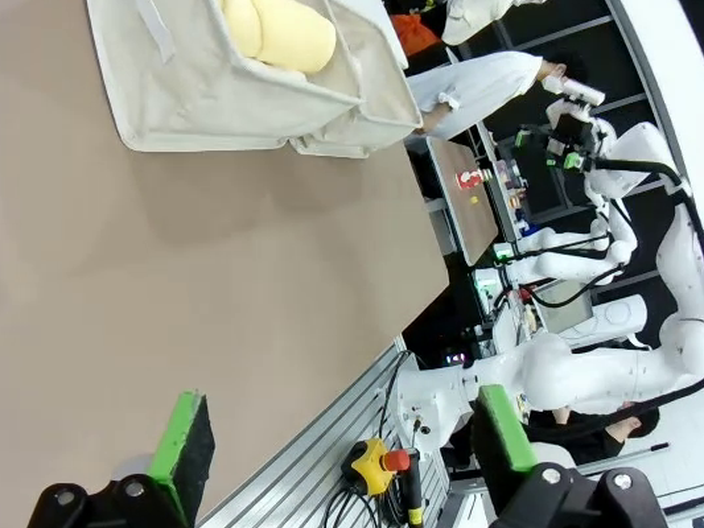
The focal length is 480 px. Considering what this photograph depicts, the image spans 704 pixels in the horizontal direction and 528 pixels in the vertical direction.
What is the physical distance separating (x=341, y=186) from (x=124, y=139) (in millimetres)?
420

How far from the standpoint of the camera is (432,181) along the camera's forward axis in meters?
2.160

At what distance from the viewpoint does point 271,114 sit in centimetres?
45.4

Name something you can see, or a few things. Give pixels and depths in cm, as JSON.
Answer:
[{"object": "red button", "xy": [377, 462], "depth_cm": 78.7}]

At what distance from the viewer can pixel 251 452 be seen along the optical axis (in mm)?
415

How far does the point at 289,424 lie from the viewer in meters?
0.475

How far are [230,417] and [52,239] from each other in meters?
0.218

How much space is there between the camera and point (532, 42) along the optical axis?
349.3 cm

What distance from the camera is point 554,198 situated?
4023 millimetres

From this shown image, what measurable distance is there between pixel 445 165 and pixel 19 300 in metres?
2.035

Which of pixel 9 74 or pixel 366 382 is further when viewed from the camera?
pixel 366 382

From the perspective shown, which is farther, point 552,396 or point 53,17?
point 552,396

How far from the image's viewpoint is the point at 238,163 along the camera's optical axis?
0.526 metres

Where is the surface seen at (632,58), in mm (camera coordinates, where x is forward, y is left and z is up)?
(3148, -2262, 1648)

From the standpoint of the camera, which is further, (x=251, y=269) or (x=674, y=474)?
(x=674, y=474)

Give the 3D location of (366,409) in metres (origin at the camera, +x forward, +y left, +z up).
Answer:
(0.922, -0.030, -0.290)

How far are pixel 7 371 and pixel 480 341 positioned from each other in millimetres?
2129

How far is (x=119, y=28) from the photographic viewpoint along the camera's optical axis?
35.7cm
